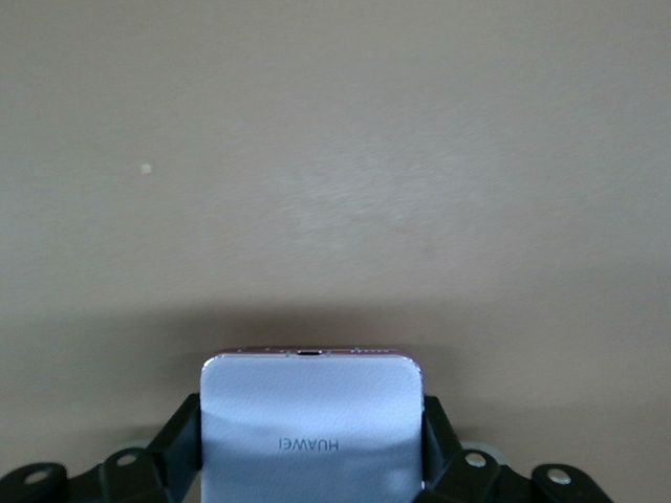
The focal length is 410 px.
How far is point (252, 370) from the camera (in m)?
0.130
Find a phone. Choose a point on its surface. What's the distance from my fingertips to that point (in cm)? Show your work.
Where the fingertips would meet: at (313, 409), depth ~ 16.4 cm
Phone: at (304, 424), depth ~ 12.8 cm
Ahead = object depth - fingertip depth = 12.8 - 16.4 = -3.6 cm
Right of the fingertips ~ -0.1 cm
Down from the fingertips ~ -0.9 cm
Total distance = sqrt(ahead**2 + right**2 + down**2) = sqrt((-3.6)**2 + (-0.1)**2 + (-0.9)**2) = 3.7 cm
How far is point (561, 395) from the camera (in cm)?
15.4
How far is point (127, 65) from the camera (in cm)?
15.0
